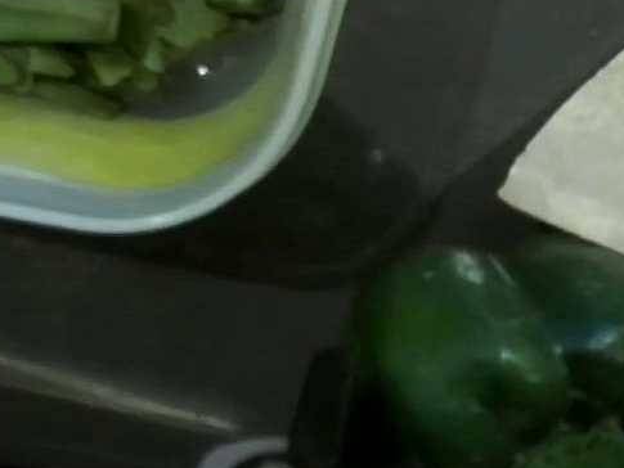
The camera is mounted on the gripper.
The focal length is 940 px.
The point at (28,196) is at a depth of 15.6 cm.
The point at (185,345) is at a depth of 23.8 cm.
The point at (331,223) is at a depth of 22.7 cm.
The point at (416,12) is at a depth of 21.2 cm.
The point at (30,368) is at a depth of 24.2 cm.
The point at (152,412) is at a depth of 24.4 cm.
